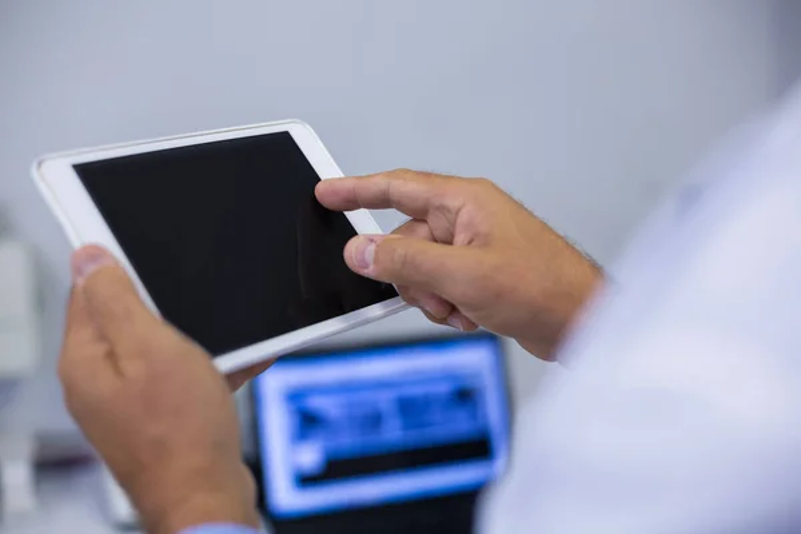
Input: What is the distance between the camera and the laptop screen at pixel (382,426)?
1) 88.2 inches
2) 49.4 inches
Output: 2) 49.4 inches
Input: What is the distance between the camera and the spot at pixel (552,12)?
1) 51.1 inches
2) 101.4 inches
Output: 1) 51.1 inches
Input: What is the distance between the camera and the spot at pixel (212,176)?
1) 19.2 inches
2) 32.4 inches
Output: 2) 32.4 inches
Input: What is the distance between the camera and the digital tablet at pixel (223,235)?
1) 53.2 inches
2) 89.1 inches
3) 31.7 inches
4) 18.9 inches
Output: 3) 31.7 inches
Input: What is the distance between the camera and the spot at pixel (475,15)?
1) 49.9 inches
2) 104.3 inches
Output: 1) 49.9 inches
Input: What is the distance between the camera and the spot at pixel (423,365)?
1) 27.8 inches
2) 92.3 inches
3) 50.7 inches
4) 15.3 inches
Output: 3) 50.7 inches
